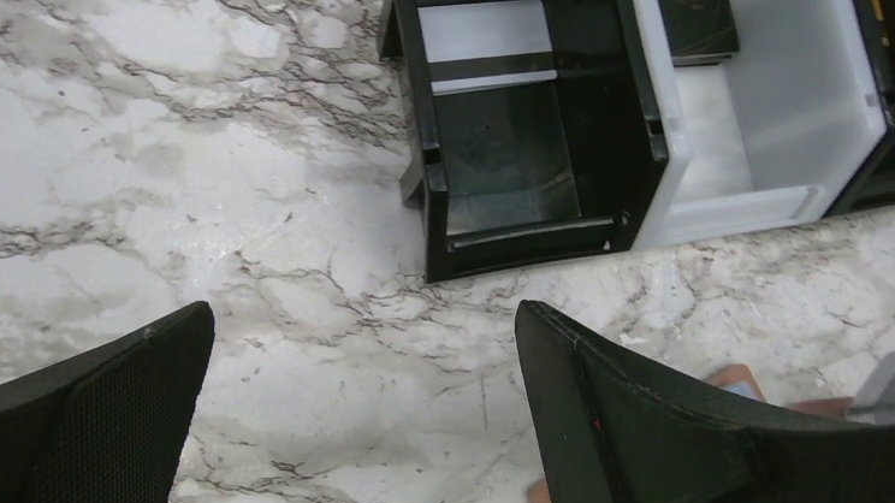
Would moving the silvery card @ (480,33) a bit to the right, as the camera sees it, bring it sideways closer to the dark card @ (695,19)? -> Yes
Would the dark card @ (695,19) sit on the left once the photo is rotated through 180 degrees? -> Yes
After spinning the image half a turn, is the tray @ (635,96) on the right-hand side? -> No
